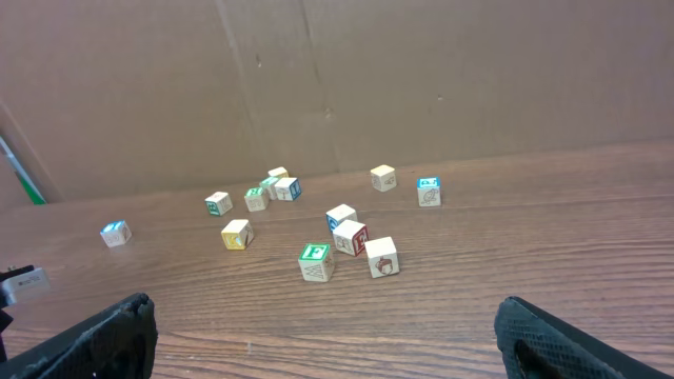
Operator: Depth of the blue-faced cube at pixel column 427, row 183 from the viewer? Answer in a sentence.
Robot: Its depth is about 47.9 centimetres.
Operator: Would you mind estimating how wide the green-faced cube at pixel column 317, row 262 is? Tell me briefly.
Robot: Just about 3.9 centimetres.
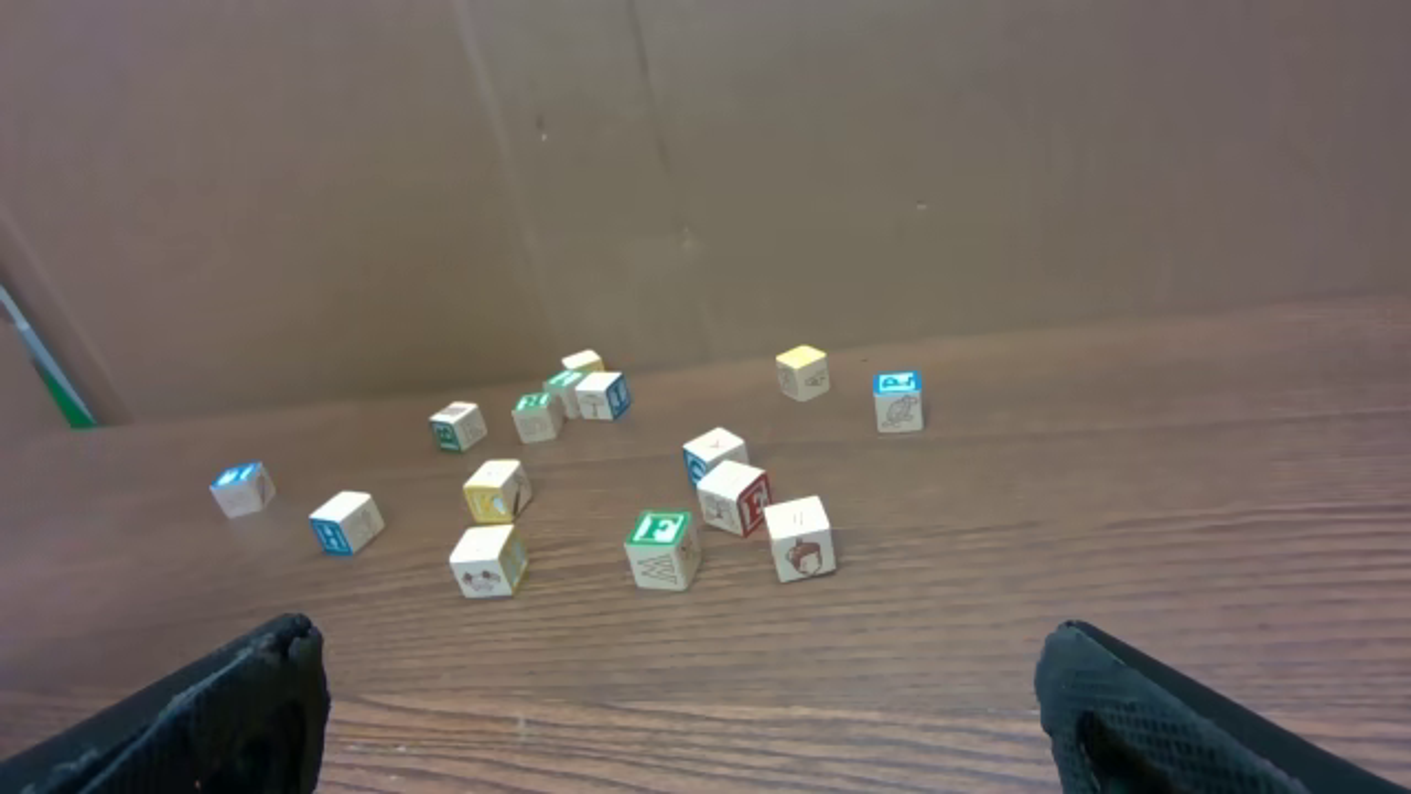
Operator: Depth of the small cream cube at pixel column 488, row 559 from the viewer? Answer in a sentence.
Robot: Its depth is about 39.9 centimetres.
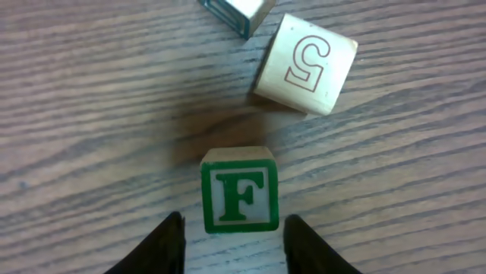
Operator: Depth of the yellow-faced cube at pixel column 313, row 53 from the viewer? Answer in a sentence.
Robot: Its depth is about 9.1 centimetres.
